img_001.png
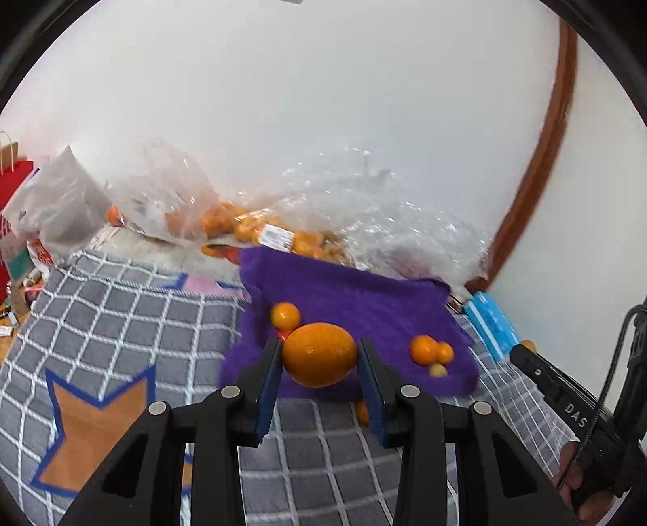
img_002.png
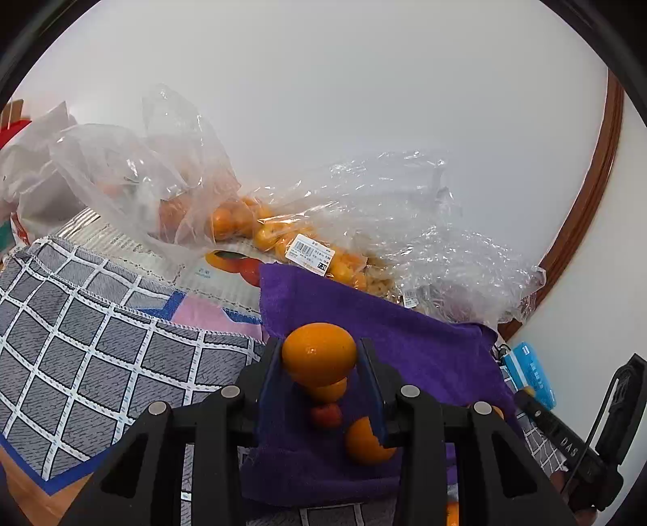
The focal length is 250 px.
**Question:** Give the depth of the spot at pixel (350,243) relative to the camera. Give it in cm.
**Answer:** It's 33.7 centimetres away.

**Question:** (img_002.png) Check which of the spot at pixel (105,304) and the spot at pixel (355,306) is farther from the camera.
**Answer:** The more distant is the spot at pixel (355,306).

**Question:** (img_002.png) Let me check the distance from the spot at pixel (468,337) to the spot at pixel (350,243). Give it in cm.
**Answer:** The distance is about 23.7 centimetres.

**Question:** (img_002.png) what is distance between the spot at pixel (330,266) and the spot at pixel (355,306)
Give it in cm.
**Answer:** About 6.7 centimetres, straight-line.

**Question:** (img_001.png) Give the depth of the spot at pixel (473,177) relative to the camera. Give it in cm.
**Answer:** Somewhere near 50.6 centimetres.

